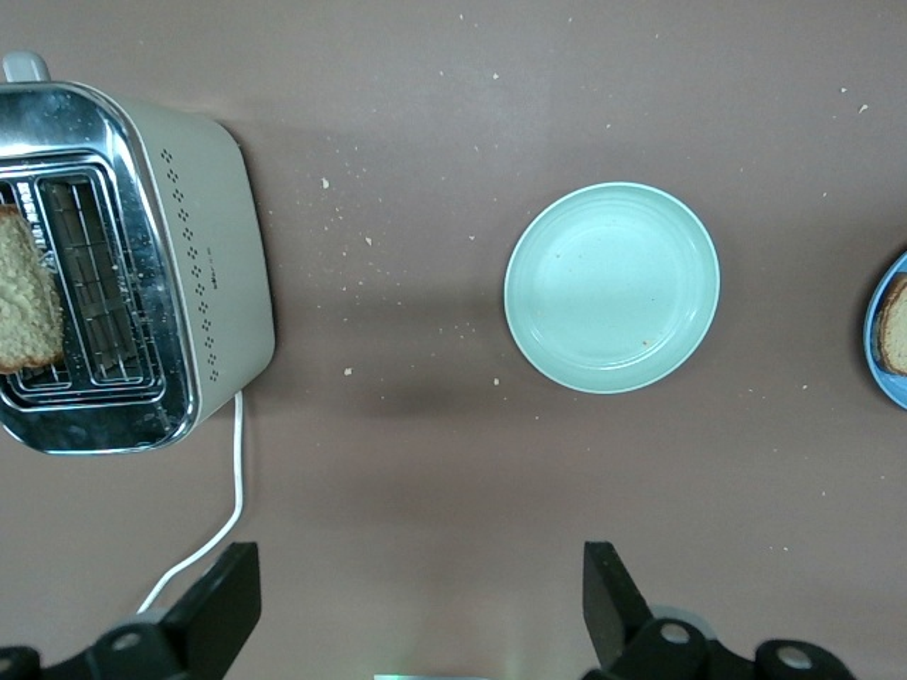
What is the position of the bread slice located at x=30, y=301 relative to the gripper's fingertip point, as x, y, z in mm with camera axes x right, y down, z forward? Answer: -278, -93, 202
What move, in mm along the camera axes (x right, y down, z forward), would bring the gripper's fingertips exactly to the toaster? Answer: -194, -159, 176
